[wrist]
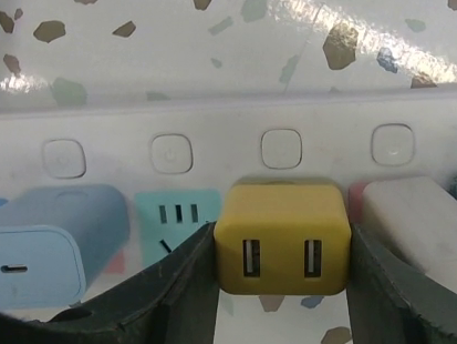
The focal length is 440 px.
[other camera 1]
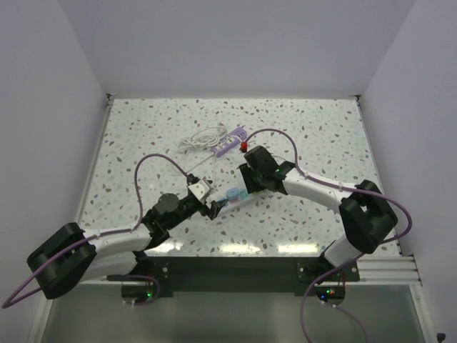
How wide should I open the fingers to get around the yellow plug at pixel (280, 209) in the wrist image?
4.0 cm
